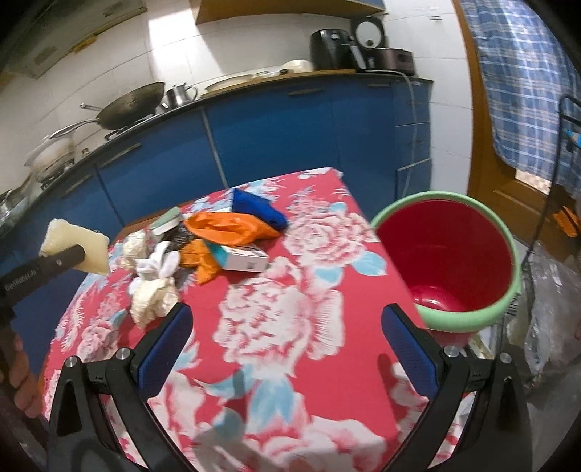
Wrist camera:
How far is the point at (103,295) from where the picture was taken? about 27.4 centimetres
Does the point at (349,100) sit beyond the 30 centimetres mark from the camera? yes
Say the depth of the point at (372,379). about 12.7 centimetres
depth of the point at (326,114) about 73.8 centimetres
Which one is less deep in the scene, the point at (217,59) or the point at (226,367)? the point at (226,367)
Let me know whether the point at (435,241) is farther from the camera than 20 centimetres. yes
